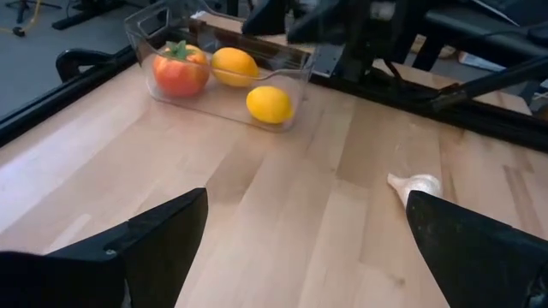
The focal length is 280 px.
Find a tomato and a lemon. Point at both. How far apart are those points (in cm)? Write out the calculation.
Tomato: at (180, 70), depth ≈ 38.1 cm
Lemon: at (269, 103), depth ≈ 37.6 cm
Offset across the image ≈ 13.2 cm
Depth offset = 38.1 − 37.6 = 0.5 cm
Total distance = √(offset across the image² + depth offset²) = √(13.2² + 0.5²) = 13.2 cm
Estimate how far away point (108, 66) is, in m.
0.436
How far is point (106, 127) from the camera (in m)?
0.364
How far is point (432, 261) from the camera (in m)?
0.089
